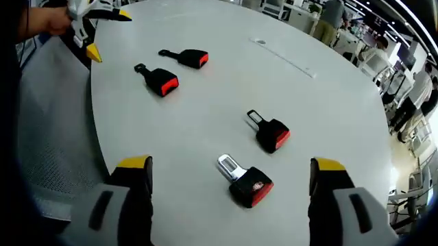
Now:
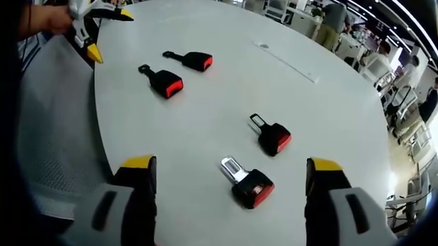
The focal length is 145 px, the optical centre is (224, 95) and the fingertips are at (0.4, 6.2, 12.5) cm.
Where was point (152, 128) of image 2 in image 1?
[148, 126]
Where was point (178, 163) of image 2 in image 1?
[175, 161]
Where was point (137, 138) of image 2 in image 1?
[133, 136]
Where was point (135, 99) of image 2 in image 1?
[131, 98]
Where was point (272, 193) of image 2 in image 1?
[271, 192]
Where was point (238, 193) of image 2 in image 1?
[235, 191]
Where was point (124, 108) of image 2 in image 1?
[120, 107]
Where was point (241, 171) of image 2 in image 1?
[239, 169]
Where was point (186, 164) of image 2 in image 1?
[183, 163]
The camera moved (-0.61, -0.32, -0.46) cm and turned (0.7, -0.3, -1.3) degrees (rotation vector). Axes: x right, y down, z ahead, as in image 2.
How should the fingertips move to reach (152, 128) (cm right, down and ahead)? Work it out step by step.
In image 1: (148, 126)
Lens distortion: too large to triangulate
Depth ≈ 23.7 cm
Right of the camera ≈ -13.1 cm
Down from the camera ≈ 6.0 cm
From the fingertips = (right, down, depth) - fingertips = (-13.1, 6.0, 23.7) - (0.4, 6.2, 12.5) = (-13.5, -0.2, 11.2) cm
Between the fingers? no
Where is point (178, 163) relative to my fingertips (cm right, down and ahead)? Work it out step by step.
In image 1: (175, 161)
Lens distortion: too large to triangulate
Depth ≈ 20.2 cm
Right of the camera ≈ -7.2 cm
Down from the camera ≈ 10.7 cm
From the fingertips = (right, down, depth) - fingertips = (-7.2, 10.7, 20.2) - (0.4, 6.2, 12.5) = (-7.6, 4.5, 7.7) cm
Between the fingers? no
